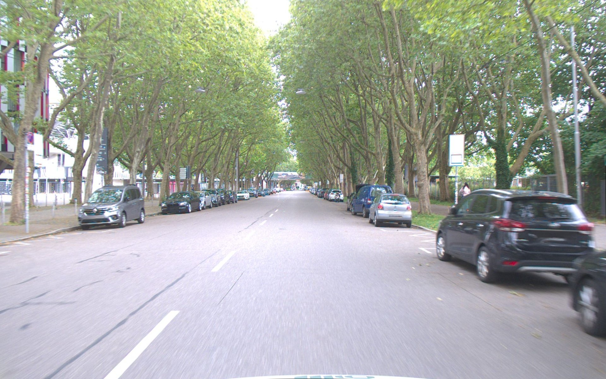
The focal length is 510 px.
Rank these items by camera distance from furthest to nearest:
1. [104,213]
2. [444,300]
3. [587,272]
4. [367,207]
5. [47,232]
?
[367,207] > [104,213] > [47,232] > [444,300] > [587,272]

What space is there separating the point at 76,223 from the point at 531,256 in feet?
71.5

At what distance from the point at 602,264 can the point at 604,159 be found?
1959cm

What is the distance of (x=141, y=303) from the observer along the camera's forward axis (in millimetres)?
6835

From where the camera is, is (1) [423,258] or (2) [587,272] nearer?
(2) [587,272]

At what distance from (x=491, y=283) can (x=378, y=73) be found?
21.3 m

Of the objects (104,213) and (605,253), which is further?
(104,213)

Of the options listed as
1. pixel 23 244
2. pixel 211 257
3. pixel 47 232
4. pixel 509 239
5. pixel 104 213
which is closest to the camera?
pixel 509 239

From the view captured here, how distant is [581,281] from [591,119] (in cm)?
2390

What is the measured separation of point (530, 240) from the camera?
27.6ft

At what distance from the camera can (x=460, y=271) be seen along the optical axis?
10.0 meters

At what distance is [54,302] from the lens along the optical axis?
22.8 ft

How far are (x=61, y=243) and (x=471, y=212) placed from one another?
40.6 feet

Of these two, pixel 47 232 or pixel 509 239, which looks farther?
pixel 47 232

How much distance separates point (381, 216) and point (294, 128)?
55.8 metres

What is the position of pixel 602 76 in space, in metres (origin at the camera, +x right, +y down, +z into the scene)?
(19.47, -6.94, 33.74)

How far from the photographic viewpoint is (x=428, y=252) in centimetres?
1308

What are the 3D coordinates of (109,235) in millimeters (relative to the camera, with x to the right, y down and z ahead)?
(-7247, 1699, 18590)

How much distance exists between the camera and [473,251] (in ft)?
32.4

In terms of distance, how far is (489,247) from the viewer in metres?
8.96

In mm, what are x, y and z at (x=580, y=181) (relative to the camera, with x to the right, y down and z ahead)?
(13442, -238, 25148)

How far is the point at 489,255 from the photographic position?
9.10 m

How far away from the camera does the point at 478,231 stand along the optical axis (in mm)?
9574
